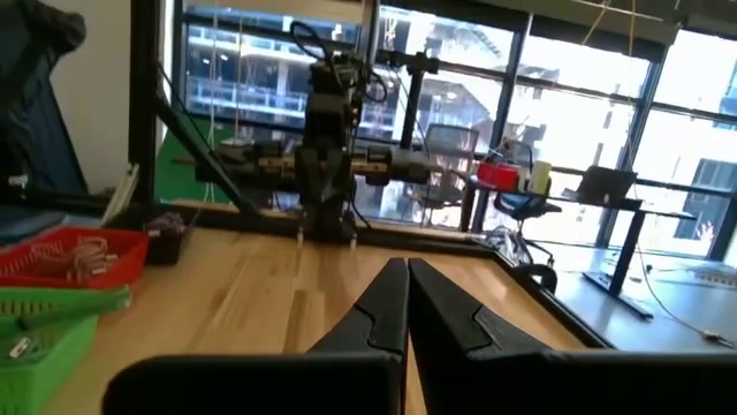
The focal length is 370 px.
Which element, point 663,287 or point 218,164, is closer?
point 218,164

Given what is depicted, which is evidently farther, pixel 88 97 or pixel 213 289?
pixel 88 97

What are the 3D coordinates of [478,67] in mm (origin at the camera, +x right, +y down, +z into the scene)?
(951, -1306, 3445)

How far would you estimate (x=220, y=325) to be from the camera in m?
0.434

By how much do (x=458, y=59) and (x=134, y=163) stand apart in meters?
3.252

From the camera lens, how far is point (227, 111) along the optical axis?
3277 mm

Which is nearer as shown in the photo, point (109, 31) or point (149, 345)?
point (149, 345)

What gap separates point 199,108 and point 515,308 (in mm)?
3359

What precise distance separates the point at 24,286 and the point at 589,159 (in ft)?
13.719

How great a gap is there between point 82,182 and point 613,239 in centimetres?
492.5

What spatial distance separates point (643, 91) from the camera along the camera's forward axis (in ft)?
11.805

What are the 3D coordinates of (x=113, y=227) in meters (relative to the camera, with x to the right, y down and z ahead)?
(-0.411, 0.030, 0.579)

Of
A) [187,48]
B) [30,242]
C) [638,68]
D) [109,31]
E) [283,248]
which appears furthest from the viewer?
[638,68]

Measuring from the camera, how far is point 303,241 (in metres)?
0.745

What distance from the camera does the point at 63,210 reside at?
70.8cm

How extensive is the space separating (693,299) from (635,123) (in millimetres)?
1689

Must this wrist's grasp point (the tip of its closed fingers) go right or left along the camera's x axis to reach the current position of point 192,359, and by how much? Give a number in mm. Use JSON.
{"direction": "left", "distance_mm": 28}

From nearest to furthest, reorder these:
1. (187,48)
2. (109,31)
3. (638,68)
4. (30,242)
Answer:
(30,242) < (109,31) < (187,48) < (638,68)

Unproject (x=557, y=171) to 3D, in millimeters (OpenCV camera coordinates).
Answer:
(1818, -373, 3710)

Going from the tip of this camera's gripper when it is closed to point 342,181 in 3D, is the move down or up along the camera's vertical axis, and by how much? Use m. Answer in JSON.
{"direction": "up", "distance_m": 0.054}

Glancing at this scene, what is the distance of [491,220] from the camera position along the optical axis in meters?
3.590

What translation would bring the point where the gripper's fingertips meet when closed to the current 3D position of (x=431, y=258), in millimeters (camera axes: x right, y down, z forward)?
(103, 84, 657)

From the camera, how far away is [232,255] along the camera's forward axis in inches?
24.70

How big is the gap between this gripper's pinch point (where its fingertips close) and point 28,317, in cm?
36.4

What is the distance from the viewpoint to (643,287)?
3225 mm

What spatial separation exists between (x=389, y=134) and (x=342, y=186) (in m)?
2.836

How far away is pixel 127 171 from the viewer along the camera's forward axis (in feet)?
2.225
